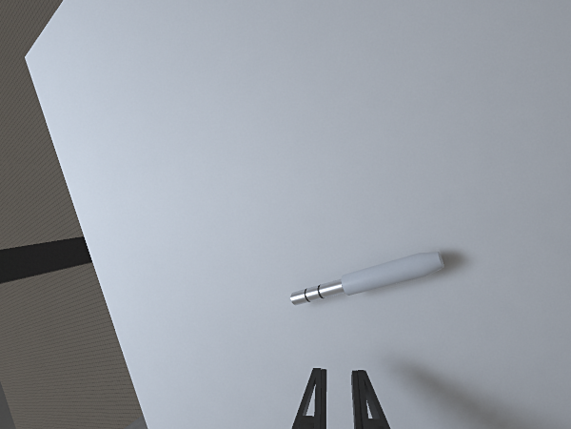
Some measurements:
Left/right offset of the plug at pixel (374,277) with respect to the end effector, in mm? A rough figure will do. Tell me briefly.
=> 13 millimeters right to line up with the plug at pixel (374,277).
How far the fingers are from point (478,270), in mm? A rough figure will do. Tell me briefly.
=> Looks like 68 millimeters.
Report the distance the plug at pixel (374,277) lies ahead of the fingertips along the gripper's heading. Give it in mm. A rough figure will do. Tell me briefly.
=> Something like 20 millimeters.
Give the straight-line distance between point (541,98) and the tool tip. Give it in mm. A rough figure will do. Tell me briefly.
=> Point (541,98) is 122 millimeters away.
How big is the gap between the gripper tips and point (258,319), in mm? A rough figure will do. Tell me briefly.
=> Around 59 millimeters to point (258,319).
